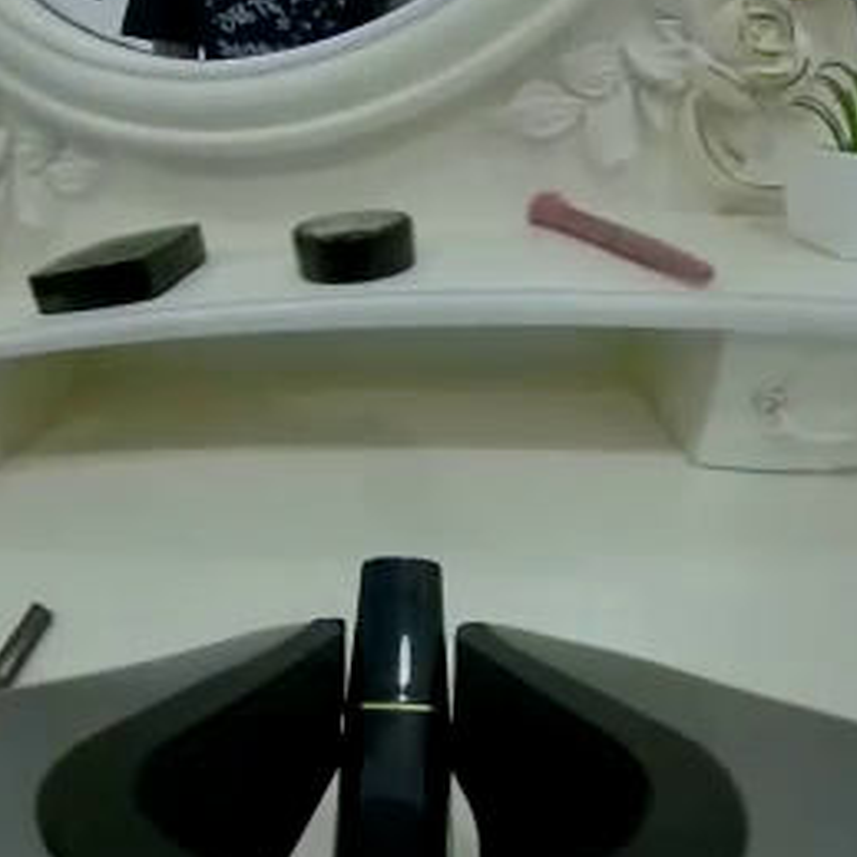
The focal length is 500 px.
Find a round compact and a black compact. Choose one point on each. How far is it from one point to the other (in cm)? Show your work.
Round compact: at (355, 249), depth ~ 18.0 cm
Black compact: at (114, 269), depth ~ 18.4 cm
Offset in the image plane ~ 10.0 cm
Depth offset = 18.4 - 18.0 = 0.4 cm
Distance = sqrt(offset in the image plane**2 + depth offset**2) = sqrt(10.0**2 + 0.4**2) = 10.0 cm
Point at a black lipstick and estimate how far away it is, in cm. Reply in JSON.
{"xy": [392, 746], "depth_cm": 9.2}
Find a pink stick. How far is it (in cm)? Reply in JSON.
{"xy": [617, 243], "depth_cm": 18.9}
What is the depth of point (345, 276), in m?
0.183
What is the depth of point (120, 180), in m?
0.262
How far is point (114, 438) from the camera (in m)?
0.266
